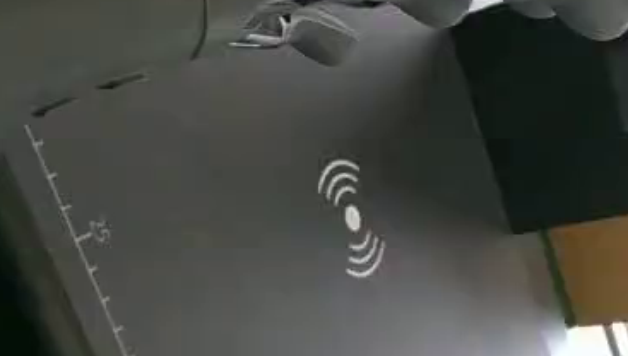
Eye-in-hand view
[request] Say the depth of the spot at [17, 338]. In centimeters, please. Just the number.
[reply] 18.9
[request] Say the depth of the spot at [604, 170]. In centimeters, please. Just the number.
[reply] 37.9
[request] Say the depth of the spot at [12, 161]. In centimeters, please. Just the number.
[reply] 18.7
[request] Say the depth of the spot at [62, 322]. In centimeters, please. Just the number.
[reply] 18.8
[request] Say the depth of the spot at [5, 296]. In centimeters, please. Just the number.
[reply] 18.8
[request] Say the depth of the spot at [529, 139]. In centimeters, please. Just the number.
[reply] 39.7
